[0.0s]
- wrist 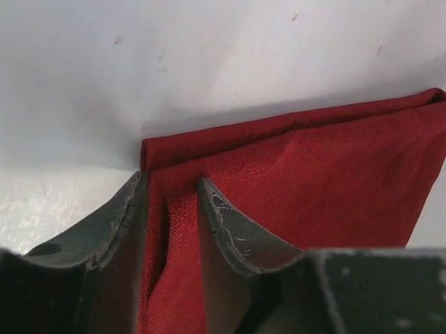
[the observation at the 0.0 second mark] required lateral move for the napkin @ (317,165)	right
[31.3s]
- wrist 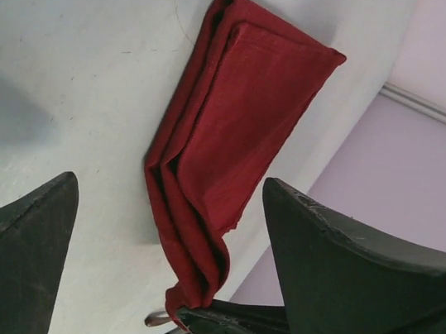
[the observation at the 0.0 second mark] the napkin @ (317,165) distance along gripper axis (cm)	3.6
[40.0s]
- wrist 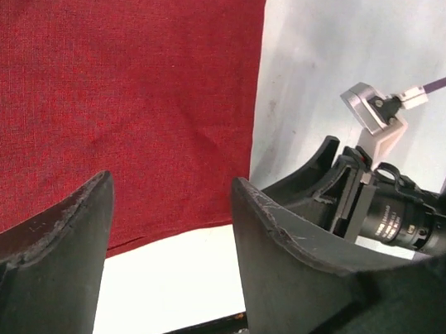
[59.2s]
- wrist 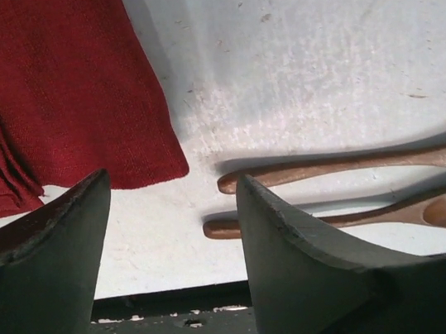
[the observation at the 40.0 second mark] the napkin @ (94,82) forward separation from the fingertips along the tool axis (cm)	11.2
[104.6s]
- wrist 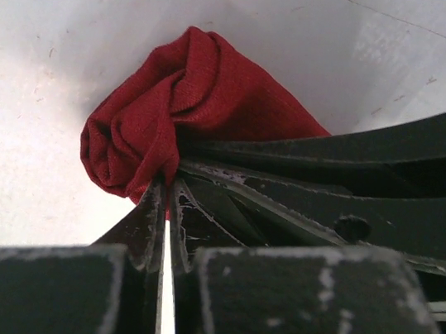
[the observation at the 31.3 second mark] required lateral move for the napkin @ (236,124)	right
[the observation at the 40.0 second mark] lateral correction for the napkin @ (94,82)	left
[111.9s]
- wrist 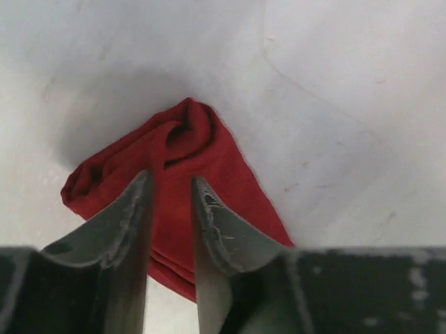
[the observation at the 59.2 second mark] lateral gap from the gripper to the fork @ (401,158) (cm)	right: 10.8
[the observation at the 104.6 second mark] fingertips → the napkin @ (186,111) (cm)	3.4
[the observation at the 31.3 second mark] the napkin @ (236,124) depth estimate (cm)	26.7
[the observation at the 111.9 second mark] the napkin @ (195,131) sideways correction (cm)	right: 1.2
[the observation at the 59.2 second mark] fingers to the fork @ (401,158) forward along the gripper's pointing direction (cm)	1.7
